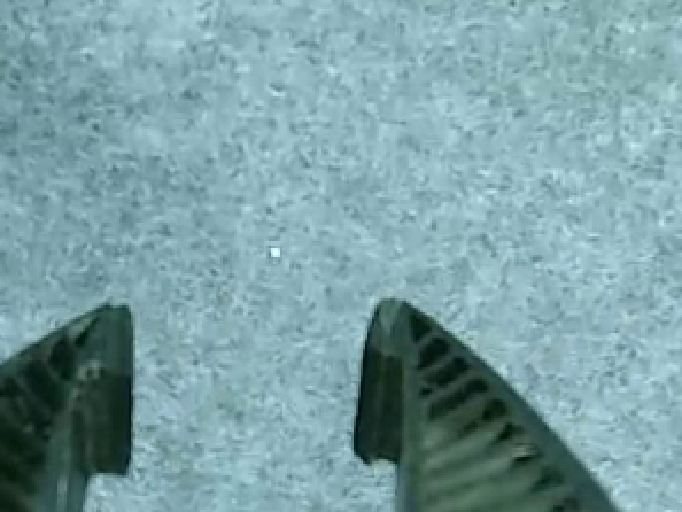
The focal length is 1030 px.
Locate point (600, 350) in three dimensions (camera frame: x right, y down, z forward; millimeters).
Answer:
(62, 22, 265)

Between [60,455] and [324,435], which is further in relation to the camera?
[324,435]

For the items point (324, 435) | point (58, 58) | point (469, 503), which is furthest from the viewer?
point (324, 435)

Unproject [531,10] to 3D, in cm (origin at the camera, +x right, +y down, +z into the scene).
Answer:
(4.4, -5.7, 24.4)

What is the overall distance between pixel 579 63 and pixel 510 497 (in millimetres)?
170

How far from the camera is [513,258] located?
9.93 inches

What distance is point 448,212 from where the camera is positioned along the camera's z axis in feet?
0.802

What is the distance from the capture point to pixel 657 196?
0.264m

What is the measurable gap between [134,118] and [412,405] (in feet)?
0.398

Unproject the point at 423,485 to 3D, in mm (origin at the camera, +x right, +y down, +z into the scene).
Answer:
(7, 21, 101)

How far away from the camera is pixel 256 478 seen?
0.780 feet

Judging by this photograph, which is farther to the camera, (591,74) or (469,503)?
(591,74)

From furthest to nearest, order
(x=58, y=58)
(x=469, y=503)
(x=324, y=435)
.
(x=324, y=435), (x=58, y=58), (x=469, y=503)

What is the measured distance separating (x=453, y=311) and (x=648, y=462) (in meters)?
0.068

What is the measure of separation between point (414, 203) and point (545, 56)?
47mm

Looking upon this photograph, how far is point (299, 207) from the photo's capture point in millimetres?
231

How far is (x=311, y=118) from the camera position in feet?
0.749

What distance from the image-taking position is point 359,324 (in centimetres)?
24.0

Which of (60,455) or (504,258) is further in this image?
(504,258)

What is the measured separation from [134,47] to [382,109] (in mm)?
58

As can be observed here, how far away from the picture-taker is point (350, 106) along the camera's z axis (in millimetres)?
231

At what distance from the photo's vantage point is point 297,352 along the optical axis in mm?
236

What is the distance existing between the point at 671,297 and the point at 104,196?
144mm
